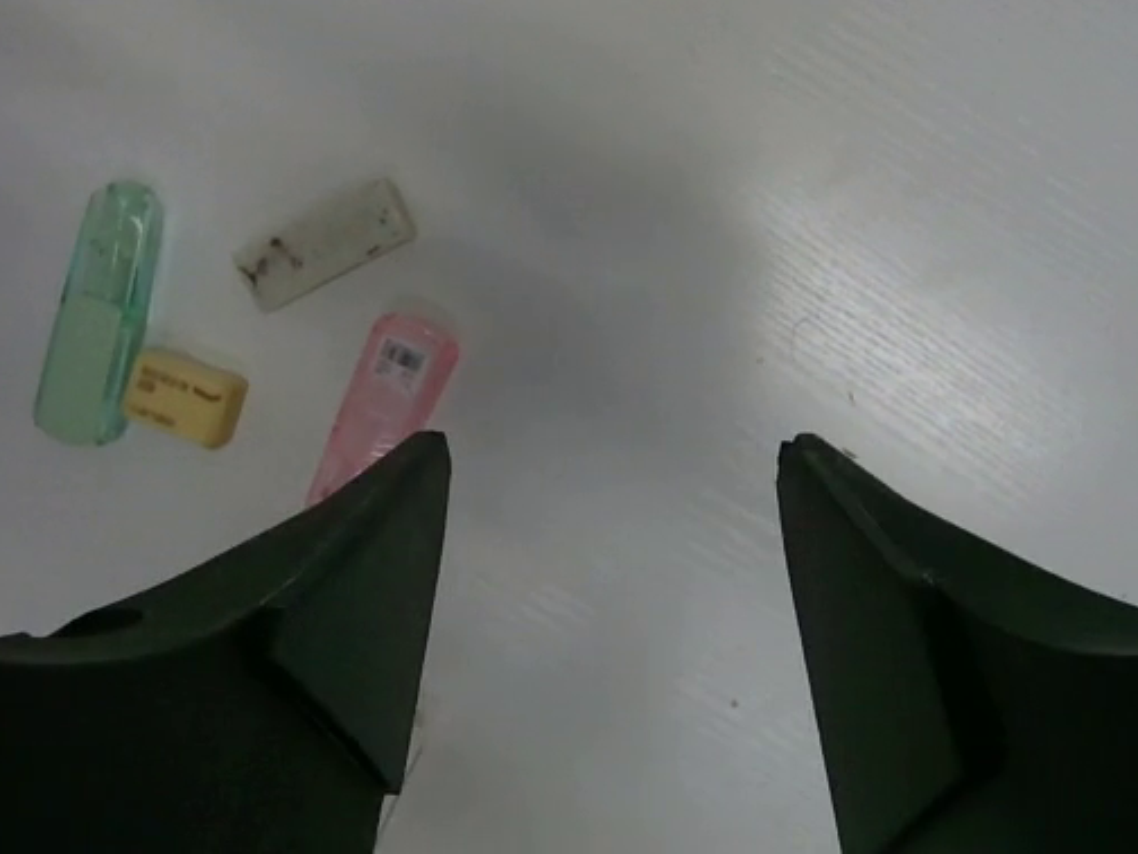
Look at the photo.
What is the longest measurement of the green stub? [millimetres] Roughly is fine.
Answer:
Roughly 86 mm
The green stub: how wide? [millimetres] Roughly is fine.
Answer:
Roughly 26 mm
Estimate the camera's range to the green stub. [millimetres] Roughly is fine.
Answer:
Roughly 276 mm
